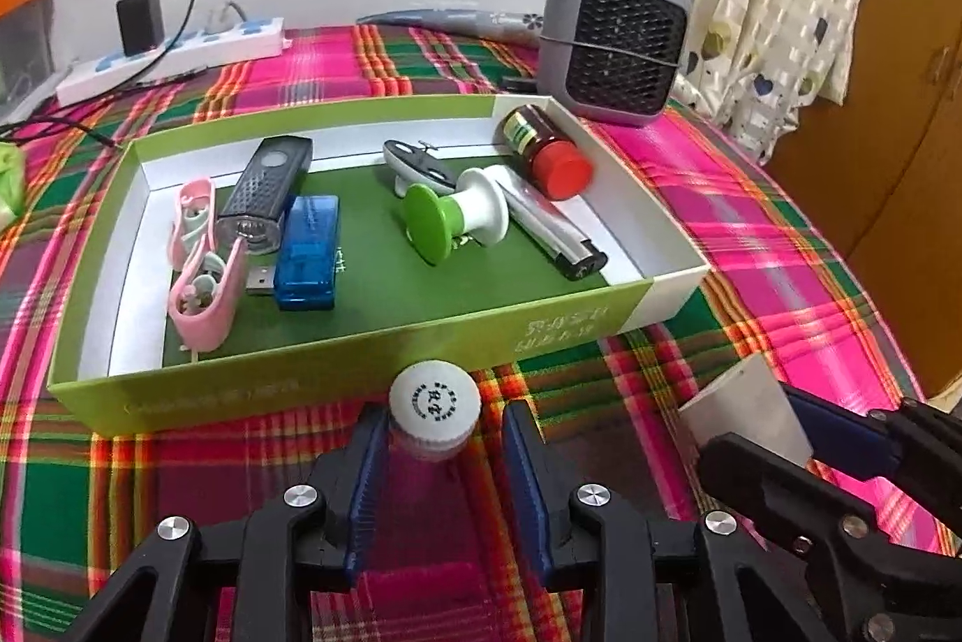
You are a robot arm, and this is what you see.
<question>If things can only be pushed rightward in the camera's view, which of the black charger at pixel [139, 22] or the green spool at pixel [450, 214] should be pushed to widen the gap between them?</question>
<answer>the green spool</answer>
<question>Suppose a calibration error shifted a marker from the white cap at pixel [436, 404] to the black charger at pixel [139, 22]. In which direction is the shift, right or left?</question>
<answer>left</answer>
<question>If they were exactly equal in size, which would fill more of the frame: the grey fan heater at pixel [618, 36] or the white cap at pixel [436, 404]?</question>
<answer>the white cap</answer>
